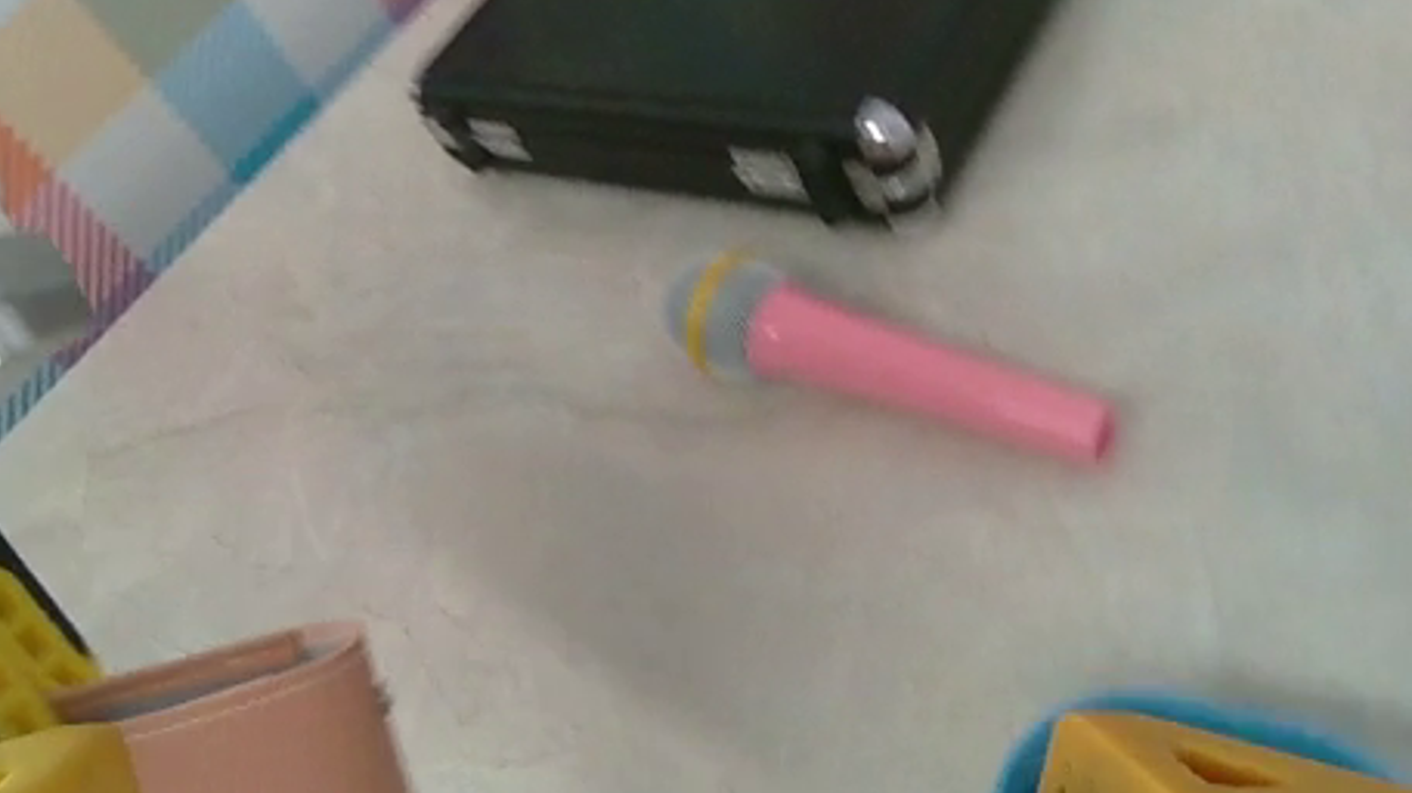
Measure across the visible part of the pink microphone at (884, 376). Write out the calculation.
True span ≈ 17.0 cm
Endpoints: (670, 291), (1096, 462)
Span in pixels = √((1096 - 670)² + (462 - 291)²) = 459 px
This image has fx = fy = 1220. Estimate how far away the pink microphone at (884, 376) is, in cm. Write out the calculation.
Distance from the camera = focal length × true span / span in pixels = 1220 × 17.0 / 459 = 45.2 cm
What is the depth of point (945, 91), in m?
0.494
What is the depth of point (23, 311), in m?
0.221
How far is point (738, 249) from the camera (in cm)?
56.1
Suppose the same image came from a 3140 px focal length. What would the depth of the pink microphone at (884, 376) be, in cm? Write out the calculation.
Distance from the camera = focal length × true span / span in pixels = 3140 × 17.0 / 459 = 116.3 cm
